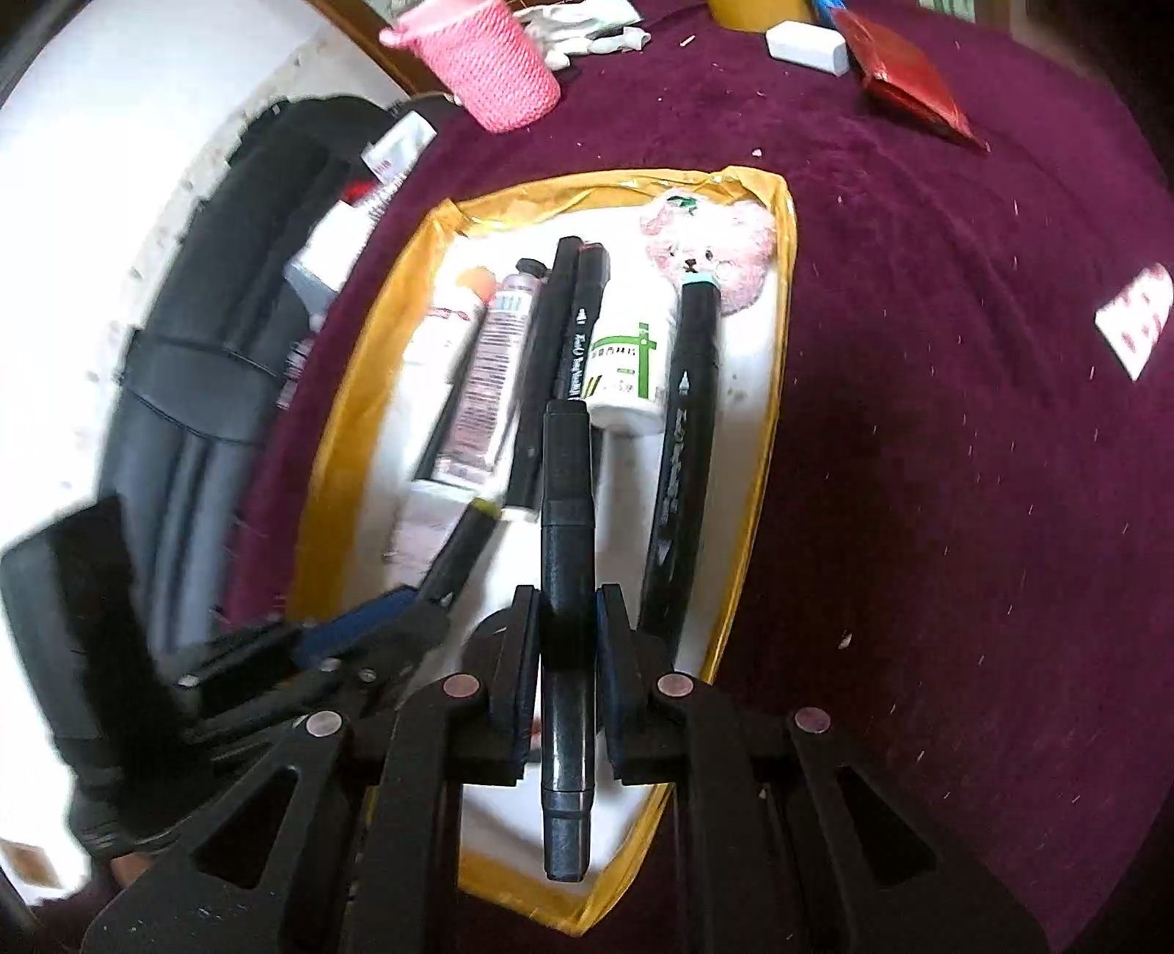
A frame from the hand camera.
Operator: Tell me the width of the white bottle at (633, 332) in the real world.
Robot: about 0.029 meters
